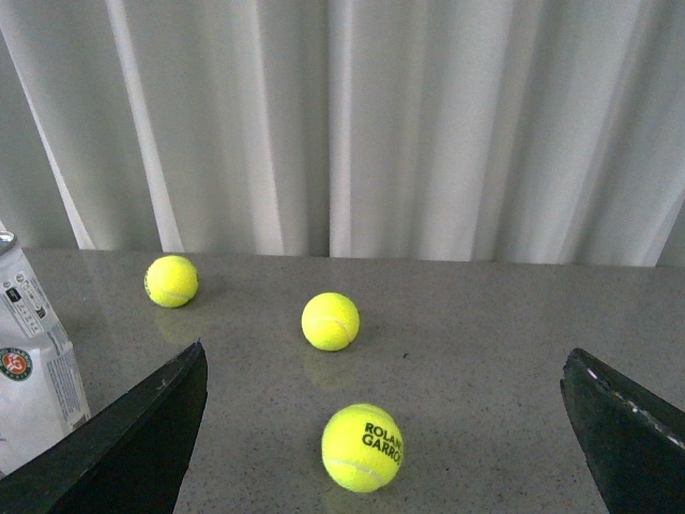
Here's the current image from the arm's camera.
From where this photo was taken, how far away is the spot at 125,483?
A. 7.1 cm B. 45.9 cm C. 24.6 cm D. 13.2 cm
A

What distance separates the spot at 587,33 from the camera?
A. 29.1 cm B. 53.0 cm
B

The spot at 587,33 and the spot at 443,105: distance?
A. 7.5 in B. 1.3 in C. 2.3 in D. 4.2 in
A

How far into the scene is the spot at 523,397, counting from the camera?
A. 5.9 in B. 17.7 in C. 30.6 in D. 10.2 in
B

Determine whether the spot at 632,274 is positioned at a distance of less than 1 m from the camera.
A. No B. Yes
B

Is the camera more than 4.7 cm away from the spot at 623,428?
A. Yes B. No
A

